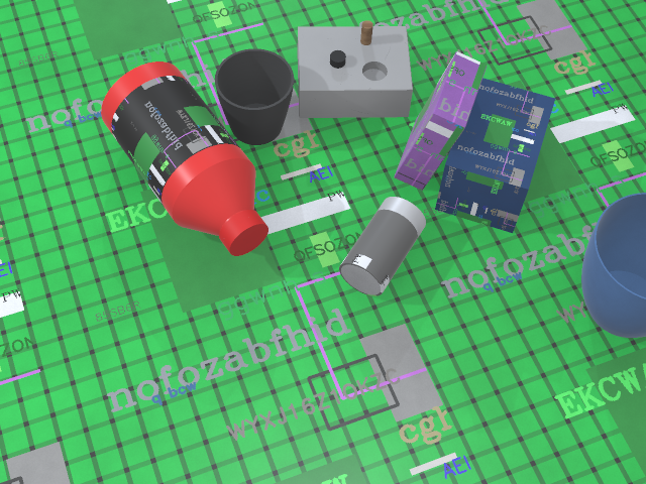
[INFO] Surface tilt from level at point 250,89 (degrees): 79°
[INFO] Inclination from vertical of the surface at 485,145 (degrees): 90°
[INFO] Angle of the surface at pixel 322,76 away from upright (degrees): 90°
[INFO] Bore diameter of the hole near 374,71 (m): 0.018 m
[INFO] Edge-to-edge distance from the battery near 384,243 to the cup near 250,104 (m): 0.095 m
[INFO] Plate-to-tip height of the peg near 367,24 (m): 0.018 m
